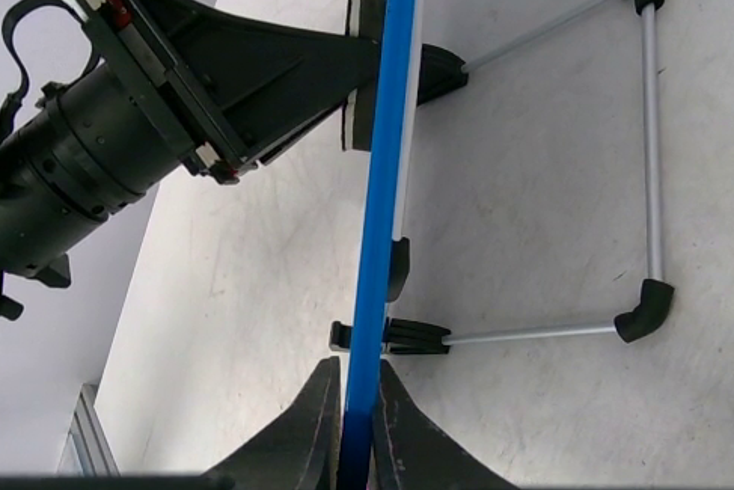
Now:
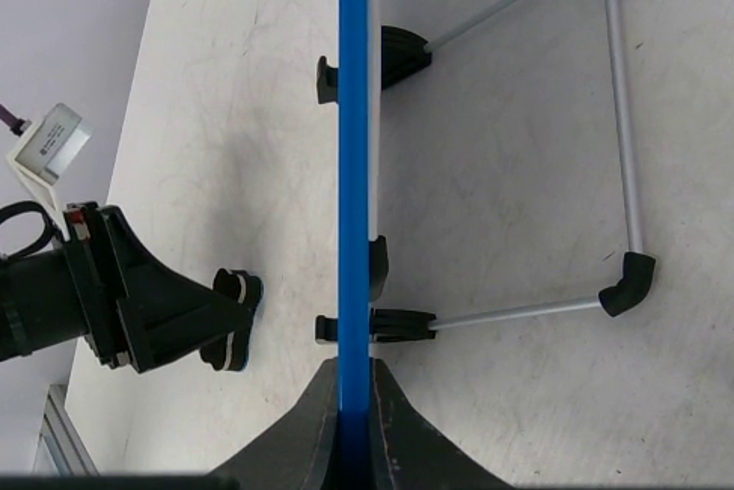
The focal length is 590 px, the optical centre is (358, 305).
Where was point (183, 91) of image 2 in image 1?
hidden
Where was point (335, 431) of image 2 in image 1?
on the gripper
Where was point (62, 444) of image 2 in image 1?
[88, 442]
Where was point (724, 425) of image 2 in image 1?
[725, 452]
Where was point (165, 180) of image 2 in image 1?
[207, 191]
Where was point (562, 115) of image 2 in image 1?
[584, 137]
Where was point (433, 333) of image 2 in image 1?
[446, 348]
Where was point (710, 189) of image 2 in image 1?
[724, 212]
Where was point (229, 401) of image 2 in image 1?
[247, 407]
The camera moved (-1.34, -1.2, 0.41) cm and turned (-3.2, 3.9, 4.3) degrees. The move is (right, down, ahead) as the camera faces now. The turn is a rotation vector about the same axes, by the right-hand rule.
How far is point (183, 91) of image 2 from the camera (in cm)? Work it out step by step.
Match in image 1: hidden, so can't triangulate
Estimated depth ≈ 56.1 cm
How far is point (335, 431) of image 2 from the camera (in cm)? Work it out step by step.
Match in image 1: it moves with the camera, so can't triangulate
Estimated depth ≈ 10.1 cm
